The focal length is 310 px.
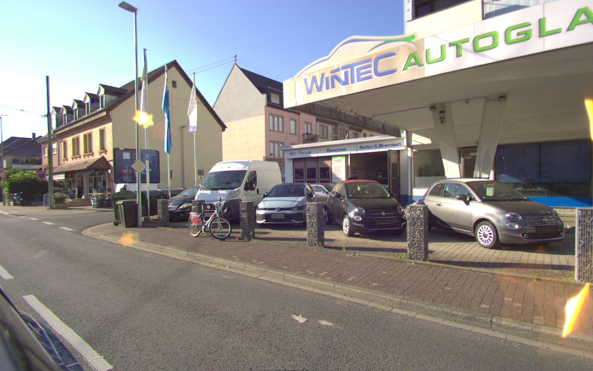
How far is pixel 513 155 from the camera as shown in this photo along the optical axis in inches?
549

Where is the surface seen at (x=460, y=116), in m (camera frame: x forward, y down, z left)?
(12.60, -2.69, -6.90)

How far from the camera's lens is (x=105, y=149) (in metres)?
25.9

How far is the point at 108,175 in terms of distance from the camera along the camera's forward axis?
83.9 feet

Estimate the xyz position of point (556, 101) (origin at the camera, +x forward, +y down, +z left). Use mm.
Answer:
(10500, -2748, -9015)

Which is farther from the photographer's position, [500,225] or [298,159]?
[298,159]

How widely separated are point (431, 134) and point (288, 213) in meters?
9.75

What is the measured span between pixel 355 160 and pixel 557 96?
12.5 metres

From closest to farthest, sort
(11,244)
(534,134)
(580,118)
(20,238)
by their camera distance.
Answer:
(11,244) → (20,238) → (580,118) → (534,134)

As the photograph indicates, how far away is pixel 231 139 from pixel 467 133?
3324 cm

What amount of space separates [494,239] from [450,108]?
5.22 metres

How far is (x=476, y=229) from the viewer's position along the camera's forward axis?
7.18 meters

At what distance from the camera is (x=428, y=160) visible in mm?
19047

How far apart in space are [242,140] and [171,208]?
2918 centimetres

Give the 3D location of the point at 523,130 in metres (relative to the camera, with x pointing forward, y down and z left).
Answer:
(13.11, -2.22, -9.88)

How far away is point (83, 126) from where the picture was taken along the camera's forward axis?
28728mm

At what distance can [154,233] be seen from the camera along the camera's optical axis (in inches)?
409

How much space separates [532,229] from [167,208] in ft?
36.1

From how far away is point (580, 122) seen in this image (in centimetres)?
1200

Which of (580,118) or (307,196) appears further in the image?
(580,118)

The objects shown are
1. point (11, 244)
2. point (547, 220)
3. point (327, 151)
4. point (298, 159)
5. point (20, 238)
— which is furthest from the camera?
point (298, 159)

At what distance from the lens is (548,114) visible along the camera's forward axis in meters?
12.6

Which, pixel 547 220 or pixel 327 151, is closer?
pixel 547 220
